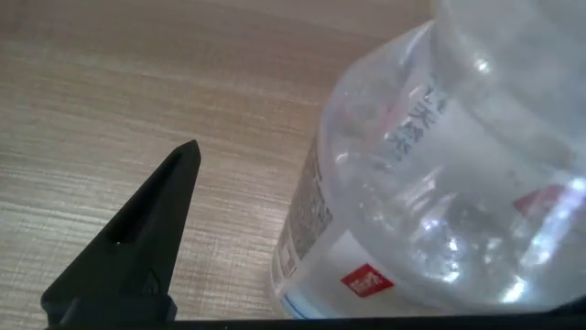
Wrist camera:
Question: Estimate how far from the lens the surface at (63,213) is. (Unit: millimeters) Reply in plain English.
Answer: The camera is separated from the surface at (63,213) by 179 millimeters.

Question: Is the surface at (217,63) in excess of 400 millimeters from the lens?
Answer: No

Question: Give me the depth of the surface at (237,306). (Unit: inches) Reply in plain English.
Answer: From the lens, the surface at (237,306) is about 6.8 inches away.

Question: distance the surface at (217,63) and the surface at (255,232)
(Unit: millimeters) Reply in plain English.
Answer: The distance from the surface at (217,63) to the surface at (255,232) is 151 millimeters.

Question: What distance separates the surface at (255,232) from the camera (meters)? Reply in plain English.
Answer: In camera coordinates, the surface at (255,232) has a depth of 0.196 meters.

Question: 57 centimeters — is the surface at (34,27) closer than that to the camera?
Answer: Yes

